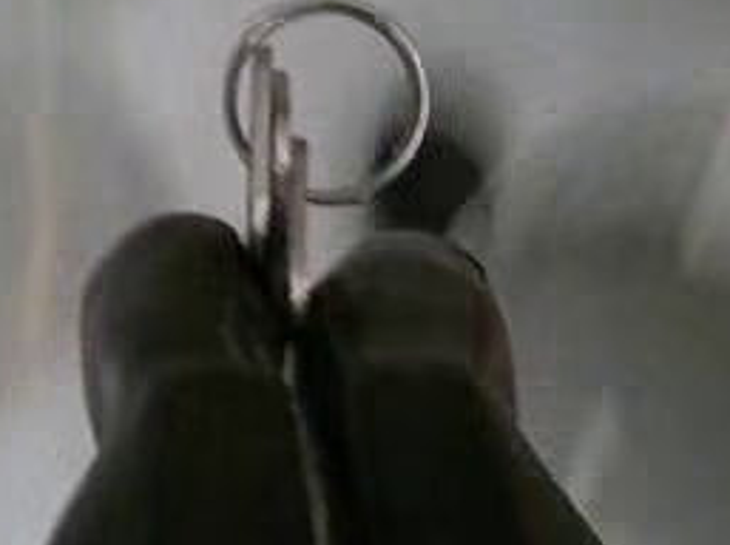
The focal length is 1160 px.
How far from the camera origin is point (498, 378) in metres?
0.083

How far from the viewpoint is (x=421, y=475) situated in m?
0.067

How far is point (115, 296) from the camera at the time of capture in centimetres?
9.0

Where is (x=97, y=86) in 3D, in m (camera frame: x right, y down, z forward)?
(-0.142, -0.098, 0.597)

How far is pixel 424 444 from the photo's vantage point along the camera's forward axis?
69 millimetres

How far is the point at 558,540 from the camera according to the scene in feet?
0.217

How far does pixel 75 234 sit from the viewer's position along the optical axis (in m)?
0.592

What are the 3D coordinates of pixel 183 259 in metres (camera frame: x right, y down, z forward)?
(-0.015, -0.001, 0.092)

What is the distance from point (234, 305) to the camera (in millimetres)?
87

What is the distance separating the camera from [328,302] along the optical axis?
0.090 m

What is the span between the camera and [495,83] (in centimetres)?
59.9
